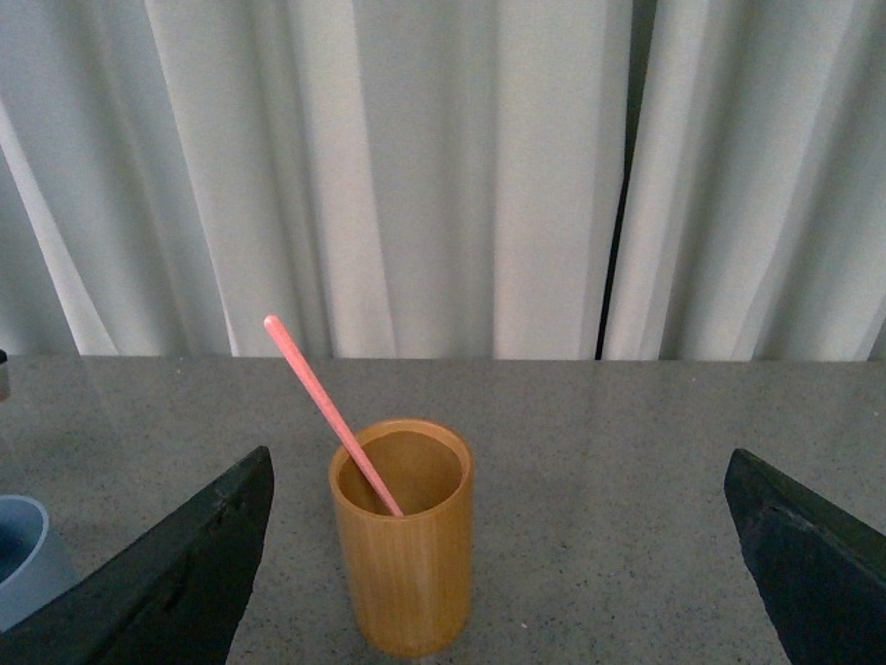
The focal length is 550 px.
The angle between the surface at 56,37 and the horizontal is 88°.
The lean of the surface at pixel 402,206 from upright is 3°.
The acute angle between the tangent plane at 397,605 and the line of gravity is 3°.
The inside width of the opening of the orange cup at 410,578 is 7.3cm.
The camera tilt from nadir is 61°.
